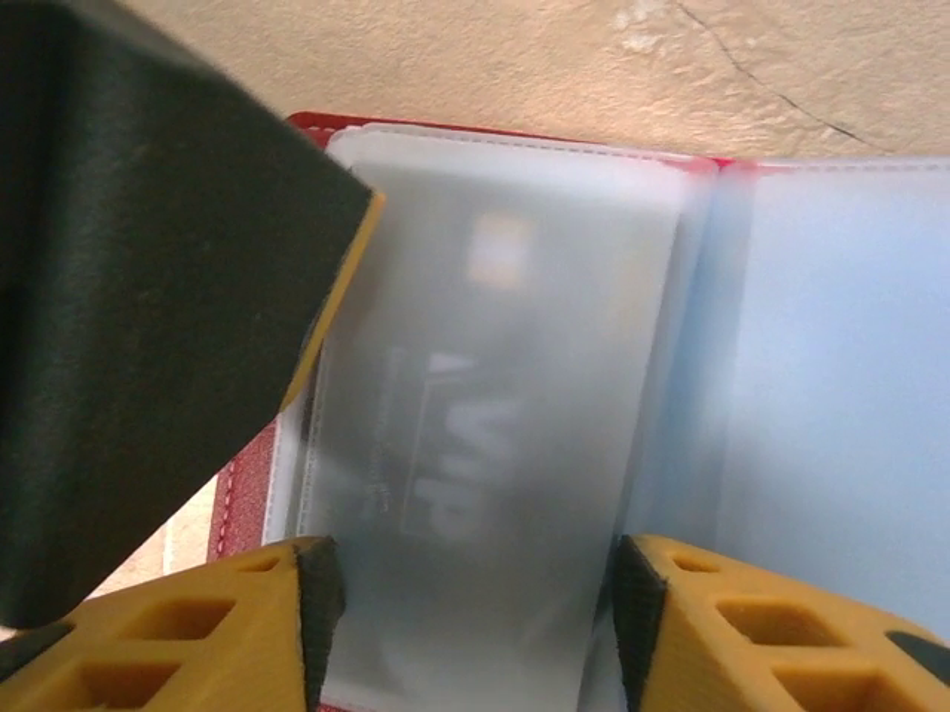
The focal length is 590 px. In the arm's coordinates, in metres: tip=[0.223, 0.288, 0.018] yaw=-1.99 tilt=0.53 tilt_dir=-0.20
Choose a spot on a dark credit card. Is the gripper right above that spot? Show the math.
Dark credit card: pixel (475, 430)
Going straight down, the gripper lands at: (476, 560)
Gap right in the picture ≈ 0.000 m
Gap up in the picture ≈ 0.021 m
Picture right, in the arm's axes = (cos(yaw), sin(yaw)) = (cos(-1.99), sin(-1.99)) = (-0.407, -0.913)
Picture up, in the arm's axes = (-sin(yaw), cos(yaw)) = (0.913, -0.407)
Move = gap right × picture right + gap up × picture up = 0.000 × (-0.407, -0.913) + 0.021 × (0.913, -0.407) = (0.019, -0.009) m
Goal = tip + move = (0.223, 0.288) + (0.019, -0.009) = (0.242, 0.279) m
Length of the move = √(0.019² + (-0.009)²) = 0.021 m
Lined up (within 0.02 m)? 0.021 ≥ 0.02, so no
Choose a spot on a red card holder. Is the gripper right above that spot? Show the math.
Red card holder: pixel (245, 499)
Going straight down, the gripper lands at: (476, 560)
Gap right in the picture ≈ -0.043 m
Gap up in the picture ≈ 0.008 m
Picture right, in the arm's axes = (cos(yaw), sin(yaw)) = (cos(-1.99), sin(-1.99)) = (-0.407, -0.913)
Picture up, in the arm's axes = (-sin(yaw), cos(yaw)) = (0.913, -0.407)
Move = gap right × picture right + gap up × picture up = -0.043 × (-0.407, -0.913) + 0.008 × (0.913, -0.407) = (0.025, 0.036) m
Goal = tip + move = (0.223, 0.288) + (0.025, 0.036) = (0.248, 0.324) m
Length of the move = √(0.025² + 0.036²) = 0.044 m
Lined up (within 0.02 m)? 0.044 ≥ 0.02, so no
